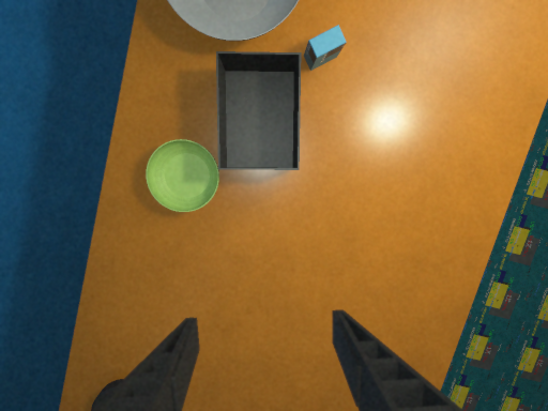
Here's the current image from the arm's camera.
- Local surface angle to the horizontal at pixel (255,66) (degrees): 89
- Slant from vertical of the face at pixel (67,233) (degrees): 0
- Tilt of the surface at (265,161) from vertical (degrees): 90
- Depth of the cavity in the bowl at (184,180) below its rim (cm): 2.3
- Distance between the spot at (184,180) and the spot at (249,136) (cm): 11.0
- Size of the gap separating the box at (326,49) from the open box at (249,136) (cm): 1.8
